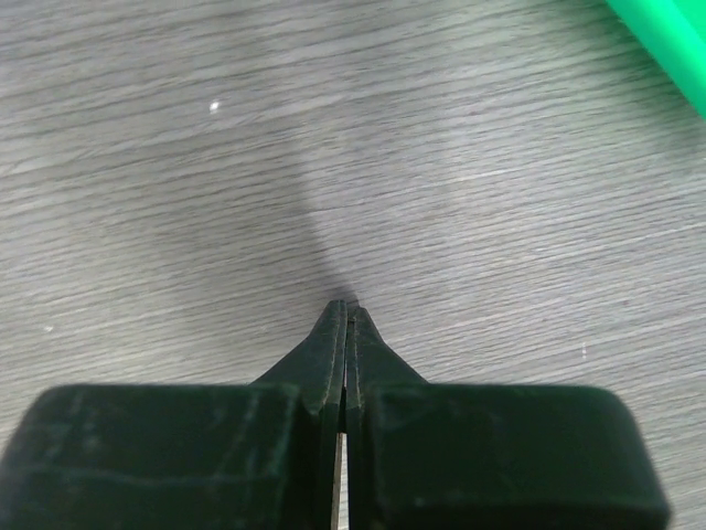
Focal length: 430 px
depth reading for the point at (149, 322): 14.4 centimetres.
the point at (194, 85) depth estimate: 12.3 centimetres.
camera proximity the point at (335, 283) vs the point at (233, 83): The point at (233, 83).
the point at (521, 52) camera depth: 13.0 centimetres.
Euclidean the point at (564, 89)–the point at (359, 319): 9.7 centimetres.
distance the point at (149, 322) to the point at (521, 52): 14.7 centimetres.
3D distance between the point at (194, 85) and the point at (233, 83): 1.1 centimetres.
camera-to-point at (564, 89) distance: 13.5 centimetres.
